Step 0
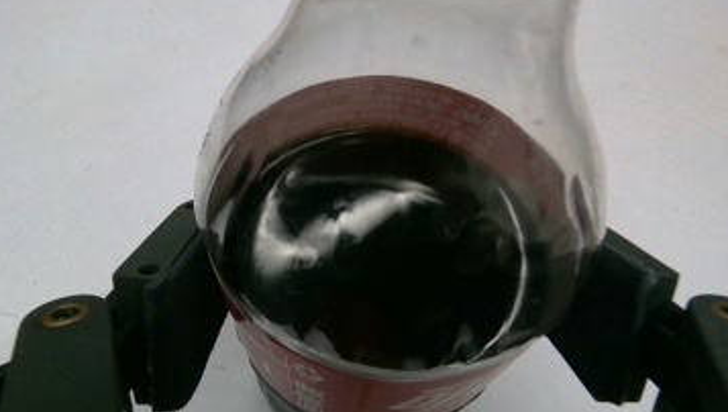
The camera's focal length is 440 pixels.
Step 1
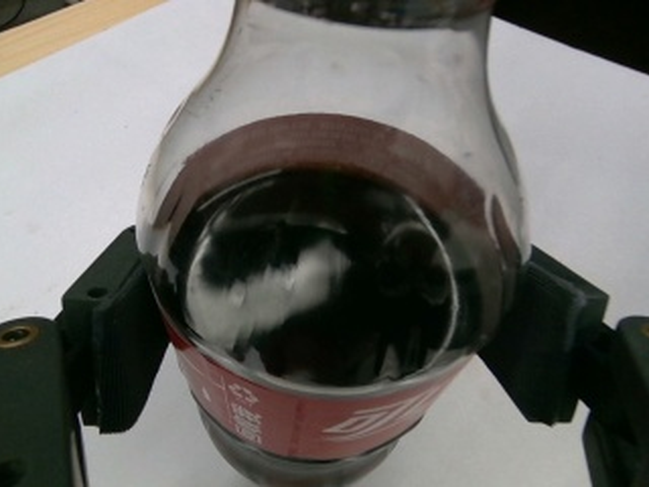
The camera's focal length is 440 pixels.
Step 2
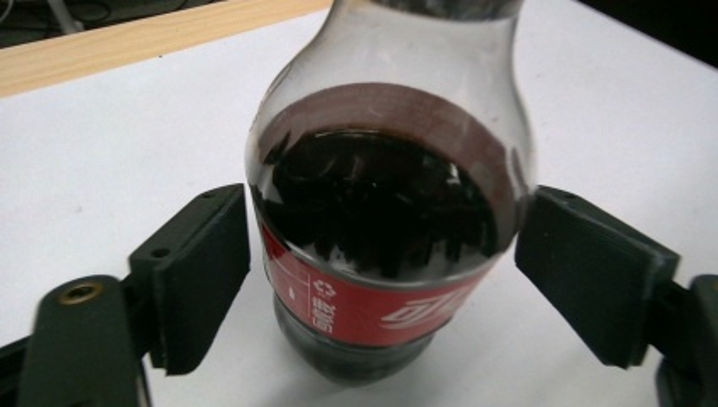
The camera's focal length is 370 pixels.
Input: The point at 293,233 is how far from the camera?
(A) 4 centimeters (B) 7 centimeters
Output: B
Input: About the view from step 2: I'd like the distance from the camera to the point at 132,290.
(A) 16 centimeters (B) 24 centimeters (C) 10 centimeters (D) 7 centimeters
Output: D
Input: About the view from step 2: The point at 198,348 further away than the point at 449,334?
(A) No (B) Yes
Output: A
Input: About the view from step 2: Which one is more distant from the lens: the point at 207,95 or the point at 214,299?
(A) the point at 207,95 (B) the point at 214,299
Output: A
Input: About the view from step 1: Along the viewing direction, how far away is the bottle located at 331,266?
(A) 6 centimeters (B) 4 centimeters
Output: A
